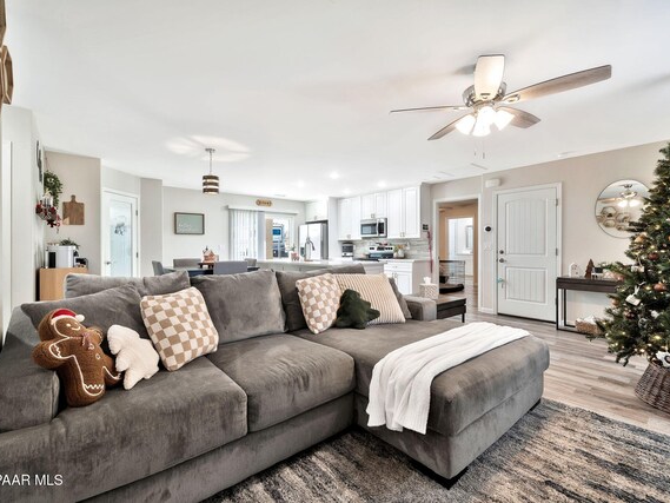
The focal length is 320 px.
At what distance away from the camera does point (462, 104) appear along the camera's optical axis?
2.78m

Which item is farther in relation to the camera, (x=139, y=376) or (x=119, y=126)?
(x=119, y=126)

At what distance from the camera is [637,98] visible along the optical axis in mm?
2742

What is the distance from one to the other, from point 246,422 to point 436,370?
3.02 feet

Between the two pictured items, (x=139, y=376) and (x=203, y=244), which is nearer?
(x=139, y=376)

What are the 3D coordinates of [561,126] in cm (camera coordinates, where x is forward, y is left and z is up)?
(335, -229, 127)

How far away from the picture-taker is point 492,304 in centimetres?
542

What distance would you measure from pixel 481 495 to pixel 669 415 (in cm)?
176

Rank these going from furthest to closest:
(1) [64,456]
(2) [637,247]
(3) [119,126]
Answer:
(3) [119,126]
(2) [637,247]
(1) [64,456]

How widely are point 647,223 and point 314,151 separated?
10.7ft

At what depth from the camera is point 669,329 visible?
2.28m

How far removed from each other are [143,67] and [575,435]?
360 cm

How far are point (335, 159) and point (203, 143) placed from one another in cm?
174

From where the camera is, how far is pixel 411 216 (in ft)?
20.8

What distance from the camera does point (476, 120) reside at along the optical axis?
7.74 feet

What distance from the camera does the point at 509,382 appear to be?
176cm

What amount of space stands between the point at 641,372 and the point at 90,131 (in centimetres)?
584

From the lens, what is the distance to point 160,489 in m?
1.22

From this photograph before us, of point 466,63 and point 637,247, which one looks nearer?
point 466,63

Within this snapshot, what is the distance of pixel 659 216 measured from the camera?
2430mm

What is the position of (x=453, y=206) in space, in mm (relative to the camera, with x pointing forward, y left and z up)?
(8587, -3123, 1183)

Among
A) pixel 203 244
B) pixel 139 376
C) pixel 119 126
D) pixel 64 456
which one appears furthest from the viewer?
pixel 203 244

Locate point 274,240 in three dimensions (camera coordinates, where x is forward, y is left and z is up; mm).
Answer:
(8255, 1577, 276)
